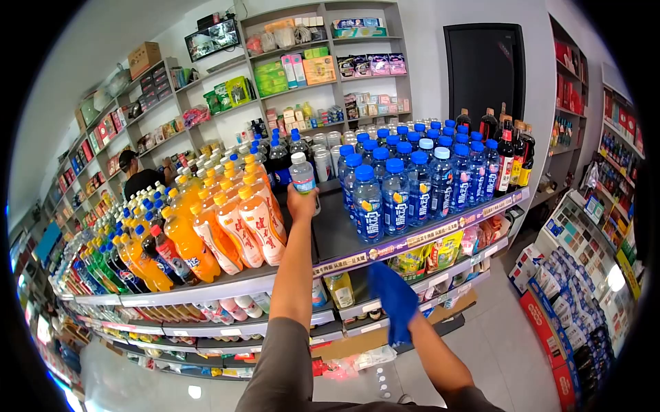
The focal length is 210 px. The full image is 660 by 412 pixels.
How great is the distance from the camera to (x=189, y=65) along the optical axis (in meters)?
1.275

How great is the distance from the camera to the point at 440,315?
104.1cm

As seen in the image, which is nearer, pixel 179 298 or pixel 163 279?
pixel 163 279

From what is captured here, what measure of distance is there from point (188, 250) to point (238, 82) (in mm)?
1675

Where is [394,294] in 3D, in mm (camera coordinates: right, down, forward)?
(125, 157, 371)

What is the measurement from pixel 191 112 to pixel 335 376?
2342 millimetres

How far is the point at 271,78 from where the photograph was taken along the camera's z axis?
4.804 feet

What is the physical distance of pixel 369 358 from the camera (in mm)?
1119

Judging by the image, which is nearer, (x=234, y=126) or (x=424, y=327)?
(x=424, y=327)

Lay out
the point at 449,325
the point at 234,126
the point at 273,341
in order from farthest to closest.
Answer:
1. the point at 234,126
2. the point at 449,325
3. the point at 273,341

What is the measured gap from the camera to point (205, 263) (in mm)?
492

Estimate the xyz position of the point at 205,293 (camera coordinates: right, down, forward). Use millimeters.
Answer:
(-403, 263, 567)

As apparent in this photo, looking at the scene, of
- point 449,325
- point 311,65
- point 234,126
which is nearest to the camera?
point 449,325

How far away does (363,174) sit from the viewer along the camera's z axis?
44.0 centimetres

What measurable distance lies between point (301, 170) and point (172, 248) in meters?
0.434

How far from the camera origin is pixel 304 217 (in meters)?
0.516

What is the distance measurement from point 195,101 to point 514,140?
233.9 centimetres

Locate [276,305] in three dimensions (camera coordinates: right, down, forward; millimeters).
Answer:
(-98, 173, 360)

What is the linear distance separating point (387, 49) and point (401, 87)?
45.9 cm

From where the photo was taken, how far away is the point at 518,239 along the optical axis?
5.123 ft

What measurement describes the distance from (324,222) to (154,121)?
7.300 ft

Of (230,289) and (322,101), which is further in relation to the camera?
(322,101)

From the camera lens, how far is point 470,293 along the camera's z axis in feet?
3.627
